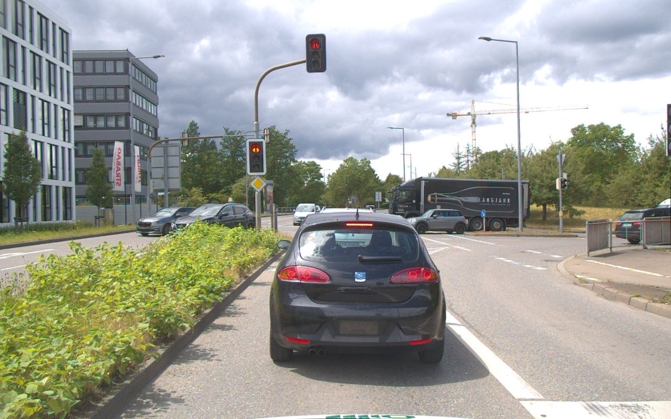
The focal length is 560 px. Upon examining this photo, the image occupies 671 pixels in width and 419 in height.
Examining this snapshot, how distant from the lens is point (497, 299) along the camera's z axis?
9580 mm

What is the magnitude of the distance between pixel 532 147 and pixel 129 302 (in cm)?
5334

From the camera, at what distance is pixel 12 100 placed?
142ft

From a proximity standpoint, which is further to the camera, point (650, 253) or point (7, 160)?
point (7, 160)

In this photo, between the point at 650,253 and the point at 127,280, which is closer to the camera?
the point at 127,280

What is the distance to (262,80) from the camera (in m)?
18.8

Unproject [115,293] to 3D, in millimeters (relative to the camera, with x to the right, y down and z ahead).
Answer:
(-2700, 996, 6767)

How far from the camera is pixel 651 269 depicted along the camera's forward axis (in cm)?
1390

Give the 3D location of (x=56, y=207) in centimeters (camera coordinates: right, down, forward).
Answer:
(-2540, 11, 5032)

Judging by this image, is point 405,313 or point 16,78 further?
point 16,78

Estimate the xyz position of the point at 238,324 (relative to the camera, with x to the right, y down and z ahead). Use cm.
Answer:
(-135, 148, 739)

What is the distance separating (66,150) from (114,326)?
53217 mm

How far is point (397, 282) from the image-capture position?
196 inches

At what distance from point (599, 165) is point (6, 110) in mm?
58014

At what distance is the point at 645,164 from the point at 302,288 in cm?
5267

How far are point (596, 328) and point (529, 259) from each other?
9932 millimetres

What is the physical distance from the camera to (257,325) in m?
7.41

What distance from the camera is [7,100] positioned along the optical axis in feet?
142

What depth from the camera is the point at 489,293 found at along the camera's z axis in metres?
10.3

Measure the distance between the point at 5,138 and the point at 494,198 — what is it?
36.2 m

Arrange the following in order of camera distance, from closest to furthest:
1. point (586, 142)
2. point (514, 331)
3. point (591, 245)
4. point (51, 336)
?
point (51, 336)
point (514, 331)
point (591, 245)
point (586, 142)

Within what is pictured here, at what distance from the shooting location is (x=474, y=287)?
11.1 meters

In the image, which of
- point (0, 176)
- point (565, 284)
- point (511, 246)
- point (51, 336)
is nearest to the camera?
point (51, 336)
